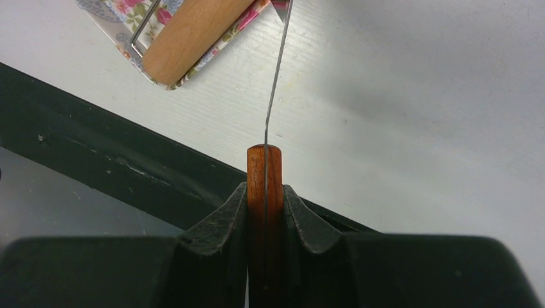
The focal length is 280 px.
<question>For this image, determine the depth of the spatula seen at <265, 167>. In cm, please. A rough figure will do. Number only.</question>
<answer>11</answer>
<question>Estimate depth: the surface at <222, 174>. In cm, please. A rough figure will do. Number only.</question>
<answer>29</answer>
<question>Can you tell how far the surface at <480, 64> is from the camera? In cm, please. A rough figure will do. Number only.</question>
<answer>17</answer>
